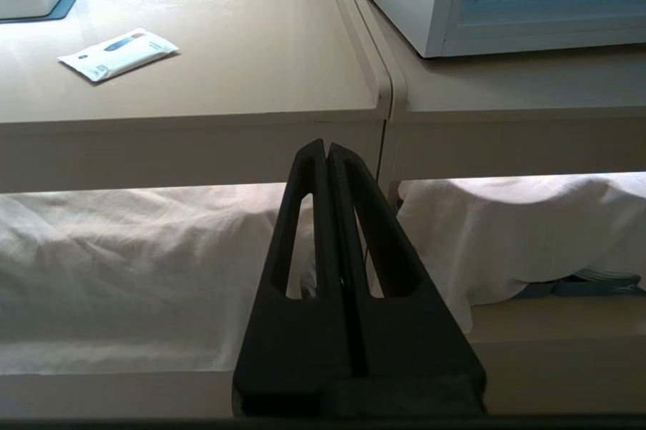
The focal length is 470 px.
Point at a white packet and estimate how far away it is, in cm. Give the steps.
Pixel: (119, 54)
Edges: (76, 71), (164, 38)
Size in the image = sqrt((164 - 76)^2 + (71 - 38)^2) = 94 px
True size ≈ 12.1 cm
Depth = focal length * true size / size in the image = 470 * 12.1 / 94 = 60.5 cm
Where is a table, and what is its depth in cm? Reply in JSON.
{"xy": [113, 150], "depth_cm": 51.8}
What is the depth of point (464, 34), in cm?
55.0
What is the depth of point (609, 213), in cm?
77.1
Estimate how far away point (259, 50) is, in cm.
61.6
